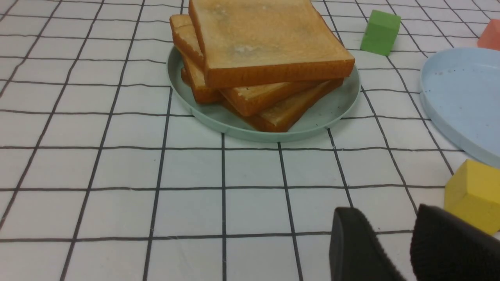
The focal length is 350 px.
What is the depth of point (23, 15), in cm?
39.7
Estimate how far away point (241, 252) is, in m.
0.23
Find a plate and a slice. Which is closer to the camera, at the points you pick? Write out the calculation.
Plate: pixel (330, 108), depth ≈ 33.5 cm
Slice: pixel (268, 41), depth ≈ 28.5 cm
Depths: 28.5 < 33.5
Closer: slice
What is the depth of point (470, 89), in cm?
38.1
